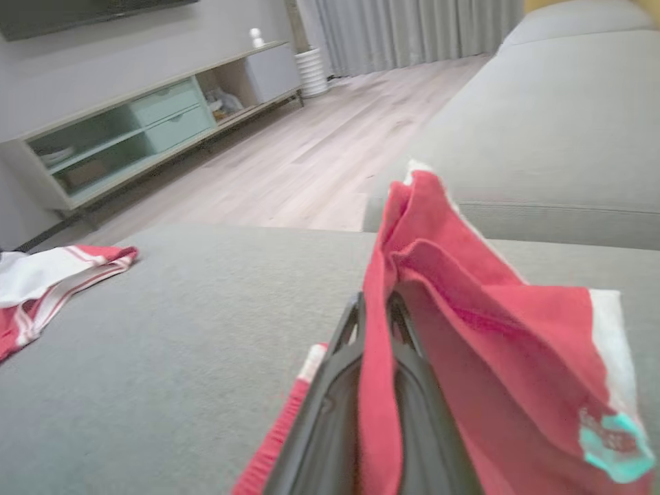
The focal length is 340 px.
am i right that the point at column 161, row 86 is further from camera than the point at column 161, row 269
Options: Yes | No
Yes

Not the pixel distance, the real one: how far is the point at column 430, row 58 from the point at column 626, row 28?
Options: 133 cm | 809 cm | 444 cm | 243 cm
243 cm

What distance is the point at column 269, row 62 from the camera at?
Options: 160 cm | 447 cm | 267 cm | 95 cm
267 cm

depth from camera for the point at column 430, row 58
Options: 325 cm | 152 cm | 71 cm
325 cm

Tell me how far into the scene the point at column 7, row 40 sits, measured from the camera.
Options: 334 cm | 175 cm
175 cm

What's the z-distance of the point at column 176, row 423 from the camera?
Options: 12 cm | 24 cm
24 cm

